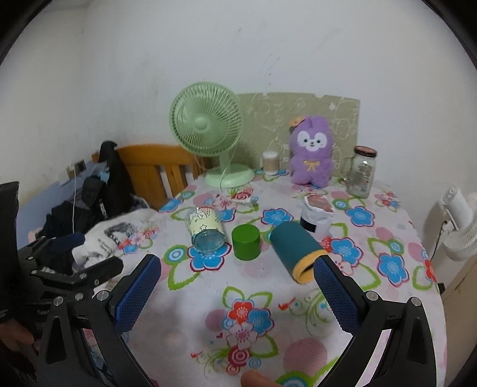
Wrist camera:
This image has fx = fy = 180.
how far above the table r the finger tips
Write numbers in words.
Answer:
One hundred fifty-eight millimetres.
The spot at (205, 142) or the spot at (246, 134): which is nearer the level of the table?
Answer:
The spot at (246, 134).
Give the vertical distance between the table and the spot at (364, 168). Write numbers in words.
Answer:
Ninety-two millimetres.
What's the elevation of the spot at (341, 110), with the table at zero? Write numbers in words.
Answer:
Two hundred thirty-five millimetres.
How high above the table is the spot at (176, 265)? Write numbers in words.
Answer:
Zero millimetres.
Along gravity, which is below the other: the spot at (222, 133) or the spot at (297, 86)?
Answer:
The spot at (222, 133).
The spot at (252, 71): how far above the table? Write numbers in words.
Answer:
Three hundred sixty-six millimetres.
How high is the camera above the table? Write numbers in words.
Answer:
Two hundred fifty-six millimetres.
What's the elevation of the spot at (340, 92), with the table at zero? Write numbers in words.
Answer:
Two hundred ninety-eight millimetres.
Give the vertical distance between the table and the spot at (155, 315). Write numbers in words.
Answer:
Zero millimetres.
